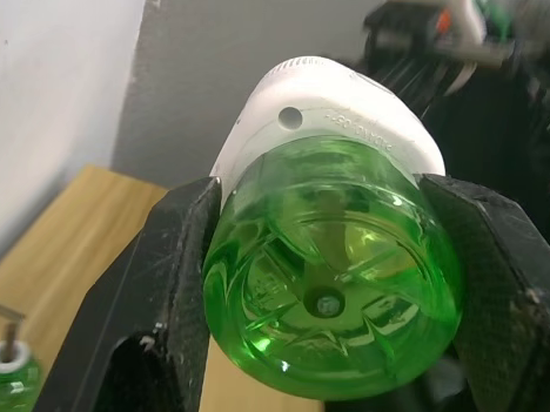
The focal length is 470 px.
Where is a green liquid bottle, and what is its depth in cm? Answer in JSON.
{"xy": [331, 269], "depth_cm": 7.8}
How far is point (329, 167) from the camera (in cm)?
8.5
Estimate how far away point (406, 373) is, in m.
0.083
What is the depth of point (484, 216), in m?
0.074
